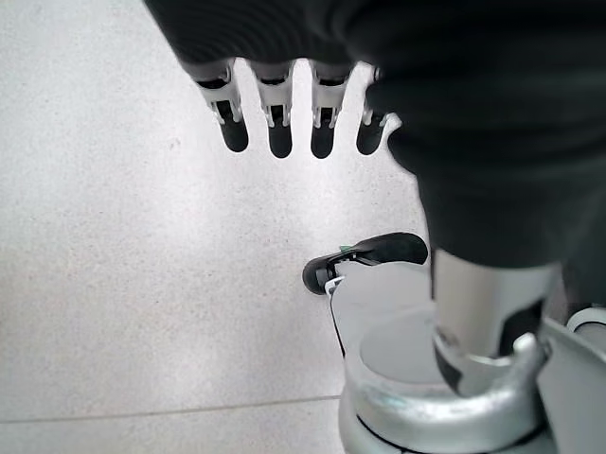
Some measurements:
[INFO] the surface at (232, 145) z-depth (inches): 7.1
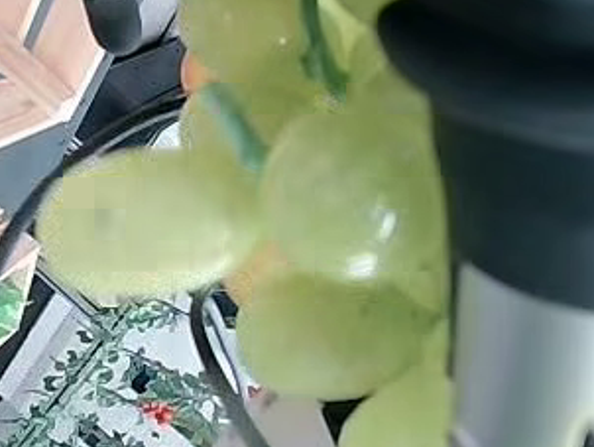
[INFO] the surface at (425, 4) z-depth (inches): 2.4
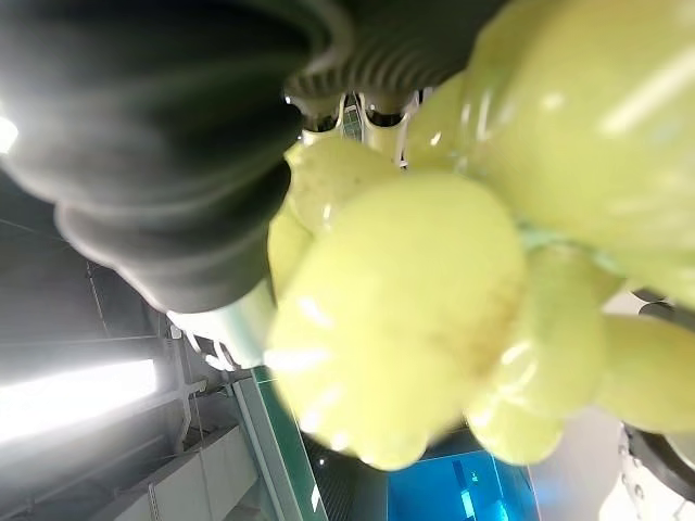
[INFO] the surface at (340, 143) z-depth (inches): 3.5
